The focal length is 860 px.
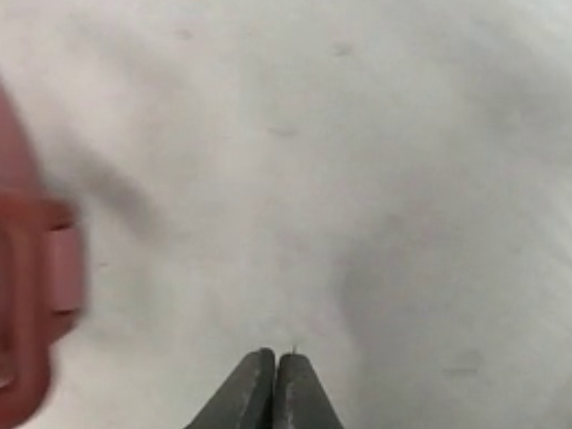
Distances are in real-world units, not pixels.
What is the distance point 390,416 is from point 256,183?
0.057 metres

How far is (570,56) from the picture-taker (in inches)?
6.56

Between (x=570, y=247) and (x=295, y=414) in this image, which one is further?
(x=570, y=247)

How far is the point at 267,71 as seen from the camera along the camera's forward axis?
183 millimetres

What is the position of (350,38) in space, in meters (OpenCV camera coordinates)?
(0.013, -0.036, 0.178)

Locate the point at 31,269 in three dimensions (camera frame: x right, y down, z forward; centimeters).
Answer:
(-4.1, 0.9, 13.9)

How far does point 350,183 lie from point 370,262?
0.017m

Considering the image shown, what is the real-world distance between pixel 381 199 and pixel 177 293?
0.165 feet

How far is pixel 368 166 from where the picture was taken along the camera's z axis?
0.179m

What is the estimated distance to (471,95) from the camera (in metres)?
0.172

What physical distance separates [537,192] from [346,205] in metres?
0.039

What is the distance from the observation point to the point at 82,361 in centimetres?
19.9

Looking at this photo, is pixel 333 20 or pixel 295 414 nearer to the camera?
pixel 295 414

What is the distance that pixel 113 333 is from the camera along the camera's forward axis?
19.7 centimetres

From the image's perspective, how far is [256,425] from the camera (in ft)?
0.355

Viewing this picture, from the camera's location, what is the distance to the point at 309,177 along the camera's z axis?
18.2cm

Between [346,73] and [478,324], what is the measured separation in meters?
0.058

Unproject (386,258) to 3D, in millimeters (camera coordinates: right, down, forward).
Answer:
(21, 9, 179)

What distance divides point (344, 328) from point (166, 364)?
42 mm

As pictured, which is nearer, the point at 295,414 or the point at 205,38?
the point at 295,414

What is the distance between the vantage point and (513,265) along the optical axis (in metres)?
0.172
